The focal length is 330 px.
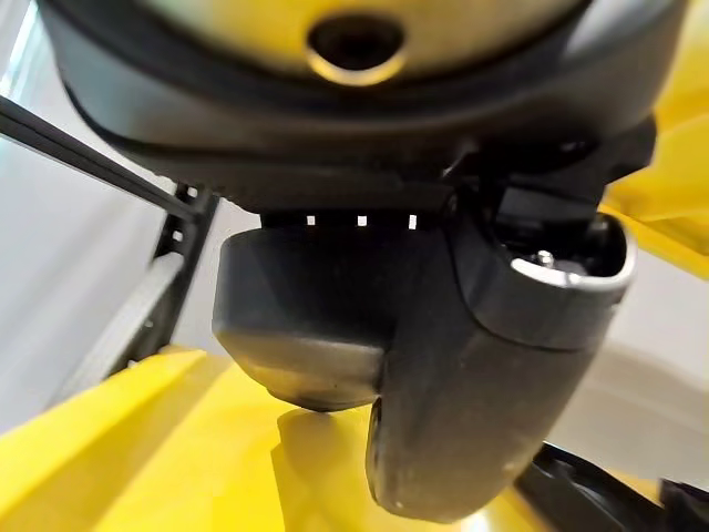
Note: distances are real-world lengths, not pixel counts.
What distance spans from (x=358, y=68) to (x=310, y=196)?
29mm

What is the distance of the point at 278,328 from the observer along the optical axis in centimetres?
8.3

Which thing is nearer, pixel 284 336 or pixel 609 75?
pixel 609 75

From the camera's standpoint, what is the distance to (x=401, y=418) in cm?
7.9

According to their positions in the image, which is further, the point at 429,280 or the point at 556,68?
the point at 429,280

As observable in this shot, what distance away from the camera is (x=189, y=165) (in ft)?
0.21

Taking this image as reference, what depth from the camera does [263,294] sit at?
0.08 m

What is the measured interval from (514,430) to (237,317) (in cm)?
6.8

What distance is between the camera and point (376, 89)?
49 mm

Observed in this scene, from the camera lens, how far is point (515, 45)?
4.6cm

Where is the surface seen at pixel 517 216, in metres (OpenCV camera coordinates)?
(0.026, -0.011, 0.061)

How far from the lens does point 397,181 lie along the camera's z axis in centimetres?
6.4

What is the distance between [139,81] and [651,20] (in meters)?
0.07

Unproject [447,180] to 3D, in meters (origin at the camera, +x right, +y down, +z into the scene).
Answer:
(0.014, -0.019, 0.063)

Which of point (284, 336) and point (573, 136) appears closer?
point (573, 136)

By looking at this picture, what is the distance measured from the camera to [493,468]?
80mm

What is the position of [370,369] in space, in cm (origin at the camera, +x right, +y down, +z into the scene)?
(0.0, 2.3, 8.6)

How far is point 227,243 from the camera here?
89 mm

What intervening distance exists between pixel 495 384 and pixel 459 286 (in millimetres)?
21

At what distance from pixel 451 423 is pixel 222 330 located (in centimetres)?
5.9

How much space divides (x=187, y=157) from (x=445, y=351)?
0.06 metres
